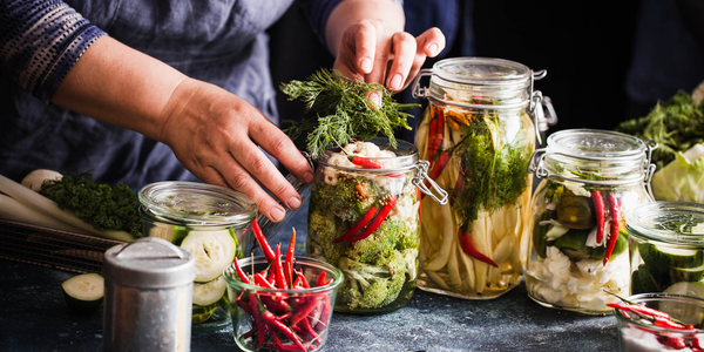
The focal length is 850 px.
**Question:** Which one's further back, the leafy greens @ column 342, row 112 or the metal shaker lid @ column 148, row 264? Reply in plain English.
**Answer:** The leafy greens is more distant.

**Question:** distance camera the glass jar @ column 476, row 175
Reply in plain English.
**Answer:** 31.9 inches from the camera.

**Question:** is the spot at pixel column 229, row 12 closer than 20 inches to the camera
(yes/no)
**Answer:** No

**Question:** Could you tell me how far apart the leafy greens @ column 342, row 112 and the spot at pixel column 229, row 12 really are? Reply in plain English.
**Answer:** I'd say 13.3 inches.

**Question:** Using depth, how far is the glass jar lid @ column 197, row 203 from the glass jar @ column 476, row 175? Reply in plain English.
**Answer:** approx 10.4 inches

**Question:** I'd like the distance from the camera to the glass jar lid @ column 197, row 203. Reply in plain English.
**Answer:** Maybe 30.0 inches.

